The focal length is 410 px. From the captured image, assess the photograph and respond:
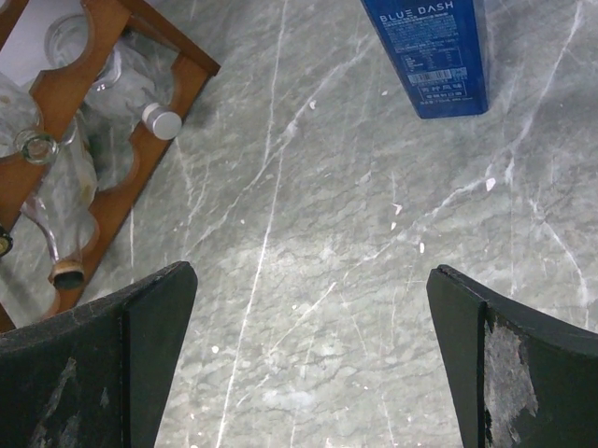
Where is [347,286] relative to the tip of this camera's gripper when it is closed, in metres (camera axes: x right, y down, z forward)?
(0.038, 0.037, 0.208)

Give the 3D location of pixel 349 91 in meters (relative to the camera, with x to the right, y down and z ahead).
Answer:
(0.051, -0.132, 0.399)

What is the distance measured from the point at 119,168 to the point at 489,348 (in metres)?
0.540

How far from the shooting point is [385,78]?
382 mm

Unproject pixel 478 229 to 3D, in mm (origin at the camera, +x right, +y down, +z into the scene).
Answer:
(143, 4, 313)

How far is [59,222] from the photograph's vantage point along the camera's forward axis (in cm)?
48.6

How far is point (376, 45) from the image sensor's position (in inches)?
15.58

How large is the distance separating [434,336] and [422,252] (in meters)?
0.068

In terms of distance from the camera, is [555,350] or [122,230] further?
[122,230]

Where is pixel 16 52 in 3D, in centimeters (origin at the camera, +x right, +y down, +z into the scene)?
(-34.3, -20.9, 51.2)

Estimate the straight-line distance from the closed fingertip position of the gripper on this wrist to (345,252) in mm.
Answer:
219

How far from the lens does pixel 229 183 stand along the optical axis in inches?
17.62

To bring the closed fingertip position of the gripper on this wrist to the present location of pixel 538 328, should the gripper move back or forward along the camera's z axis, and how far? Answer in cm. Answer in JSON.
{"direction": "back", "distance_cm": 6.9}

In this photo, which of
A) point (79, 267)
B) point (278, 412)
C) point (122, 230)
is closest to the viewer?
point (278, 412)

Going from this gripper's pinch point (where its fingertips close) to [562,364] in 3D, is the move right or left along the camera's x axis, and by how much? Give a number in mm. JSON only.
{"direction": "right", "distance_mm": 38}

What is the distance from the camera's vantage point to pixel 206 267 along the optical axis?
43.8cm

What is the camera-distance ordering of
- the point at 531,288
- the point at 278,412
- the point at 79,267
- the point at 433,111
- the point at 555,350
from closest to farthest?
the point at 555,350 → the point at 531,288 → the point at 433,111 → the point at 278,412 → the point at 79,267

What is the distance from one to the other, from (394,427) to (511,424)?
0.263 m

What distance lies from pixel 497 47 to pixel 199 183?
1.085 feet

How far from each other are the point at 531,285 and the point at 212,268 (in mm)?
300

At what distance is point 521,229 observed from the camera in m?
0.298

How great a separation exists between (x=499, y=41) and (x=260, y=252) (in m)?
0.291

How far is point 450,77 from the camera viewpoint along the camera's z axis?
0.926 ft

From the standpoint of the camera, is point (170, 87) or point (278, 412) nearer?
point (278, 412)

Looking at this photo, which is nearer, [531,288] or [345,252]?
[531,288]

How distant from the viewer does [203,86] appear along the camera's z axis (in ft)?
1.638

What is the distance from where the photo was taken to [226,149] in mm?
460
